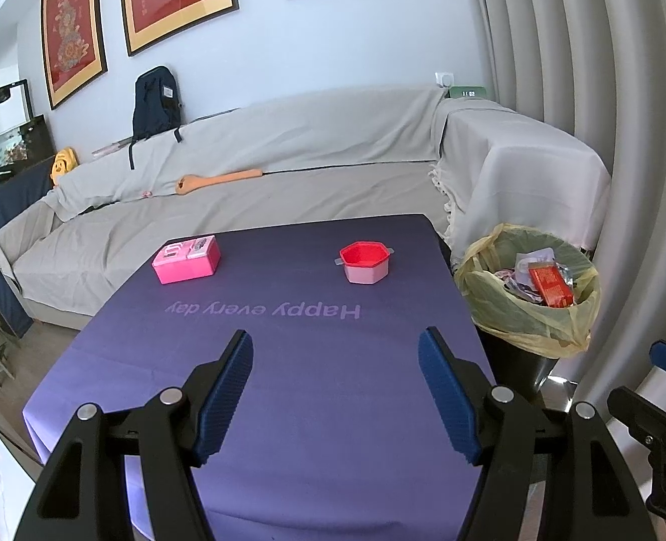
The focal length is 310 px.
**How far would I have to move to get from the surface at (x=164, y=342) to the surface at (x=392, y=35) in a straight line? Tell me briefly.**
Around 136.4 centimetres.

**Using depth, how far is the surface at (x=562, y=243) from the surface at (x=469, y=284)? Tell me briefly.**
My estimate is 21.1 centimetres.

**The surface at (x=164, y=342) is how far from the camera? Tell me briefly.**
The surface at (x=164, y=342) sits about 36.0 centimetres away.

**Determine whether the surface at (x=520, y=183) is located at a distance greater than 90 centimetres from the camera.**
no

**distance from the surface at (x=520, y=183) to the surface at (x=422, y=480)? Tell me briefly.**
Just about 53.2 centimetres.

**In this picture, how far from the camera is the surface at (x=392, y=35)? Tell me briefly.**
Roughly 101.6 centimetres from the viewpoint.

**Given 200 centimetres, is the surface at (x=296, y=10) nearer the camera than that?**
yes

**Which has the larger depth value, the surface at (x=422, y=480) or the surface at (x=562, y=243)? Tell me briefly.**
Probably the surface at (x=562, y=243).

